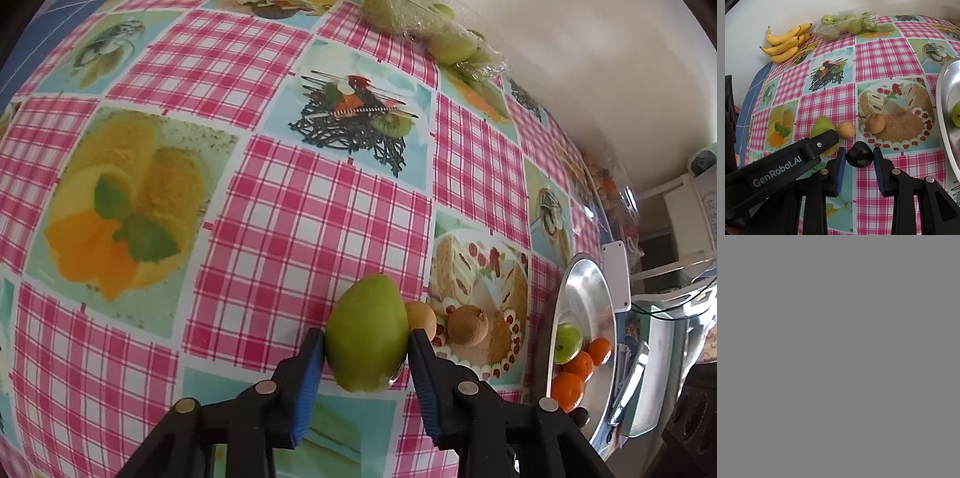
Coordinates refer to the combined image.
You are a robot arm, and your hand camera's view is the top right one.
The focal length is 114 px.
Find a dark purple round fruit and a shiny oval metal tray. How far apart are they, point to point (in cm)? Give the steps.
Dark purple round fruit: pixel (859, 156), depth: about 11.0 cm
Shiny oval metal tray: pixel (951, 82), depth: about 13.1 cm
Offset across the image: about 18.0 cm
Depth offset = 13.1 - 11.0 = 2.1 cm
Total distance = sqrt(offset across the image^2 + depth offset^2) = sqrt(18.0^2 + 2.1^2) = 18.1 cm
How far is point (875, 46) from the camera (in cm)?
21.0
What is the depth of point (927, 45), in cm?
17.6
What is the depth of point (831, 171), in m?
0.080
